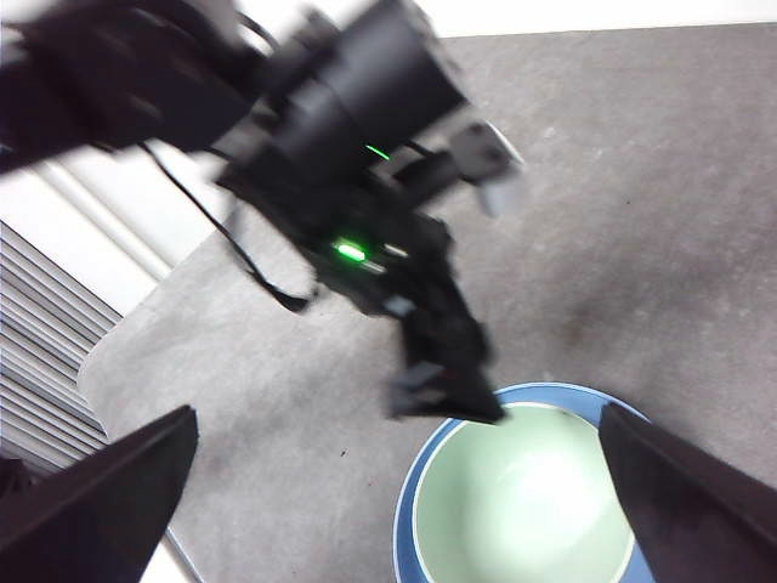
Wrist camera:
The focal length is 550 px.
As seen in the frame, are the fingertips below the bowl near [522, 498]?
no
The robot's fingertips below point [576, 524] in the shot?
no
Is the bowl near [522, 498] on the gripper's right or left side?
right
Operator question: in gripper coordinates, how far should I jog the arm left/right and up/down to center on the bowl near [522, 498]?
9 cm right, 20 cm down
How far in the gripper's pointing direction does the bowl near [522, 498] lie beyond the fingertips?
around 20 cm
